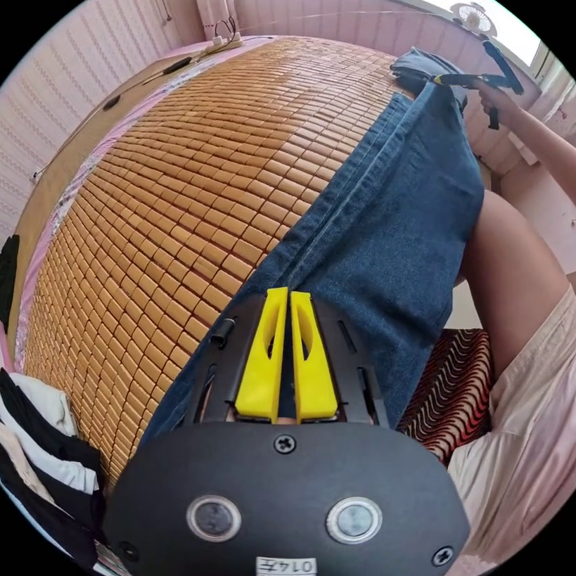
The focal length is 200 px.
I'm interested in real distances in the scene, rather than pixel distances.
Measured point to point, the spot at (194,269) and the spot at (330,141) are 41.5 centimetres apart.
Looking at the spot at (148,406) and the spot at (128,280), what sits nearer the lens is the spot at (148,406).
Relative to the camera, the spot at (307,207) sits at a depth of 35.3 centimetres.
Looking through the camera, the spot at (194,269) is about 35.2 centimetres away.
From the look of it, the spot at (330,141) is 38.3 centimetres from the camera.
